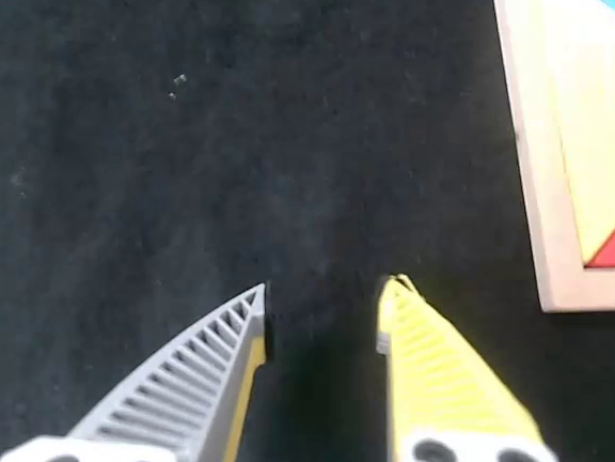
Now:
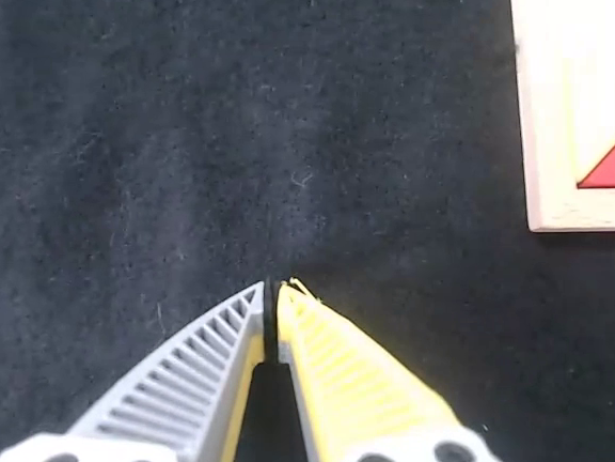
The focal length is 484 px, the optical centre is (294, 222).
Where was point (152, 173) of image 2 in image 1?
[180, 263]
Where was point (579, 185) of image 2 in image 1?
[586, 266]
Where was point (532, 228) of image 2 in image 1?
[544, 309]
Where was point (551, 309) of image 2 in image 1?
[568, 388]
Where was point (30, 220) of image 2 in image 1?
[69, 310]
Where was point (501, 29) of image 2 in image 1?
[501, 119]
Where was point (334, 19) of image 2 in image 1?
[345, 116]
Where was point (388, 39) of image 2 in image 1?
[395, 132]
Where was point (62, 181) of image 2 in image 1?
[98, 272]
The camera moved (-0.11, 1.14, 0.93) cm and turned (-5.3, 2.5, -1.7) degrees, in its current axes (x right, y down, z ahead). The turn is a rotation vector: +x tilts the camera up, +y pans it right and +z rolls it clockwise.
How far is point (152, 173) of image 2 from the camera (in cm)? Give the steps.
Same point in image 1: (180, 263)
Lens distortion: small
Corrected for the turn = (180, 263) rotated by (5.3, -2.5, 1.7) degrees = (157, 215)
Parallax in y = 215 - 173 = 42 px
Pixels from centre = 215 - 222 = -7 px
Depth = (focal length * move down - pixels from centre * move ahead) / parallax = (484 * 1.14 - (-7) * 0.93) / 42 = (551.76 - (-6.51)) / 42 = 558.27 / 42 = 13.3 cm
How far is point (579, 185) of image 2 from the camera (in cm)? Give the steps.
Same point in image 1: (586, 266)
Lens distortion: small
Corrected for the turn = (586, 266) rotated by (5.3, -2.5, 1.7) degrees = (556, 229)
Parallax in y = 229 - 185 = 44 px
Pixels from centre = 229 - 222 = 7 px
Depth = (focal length * move down - pixels from centre * move ahead) / parallax = (484 * 1.14 - 7 * 0.93) / 44 = (551.76 - 6.51) / 44 = 545.25 / 44 = 12.4 cm
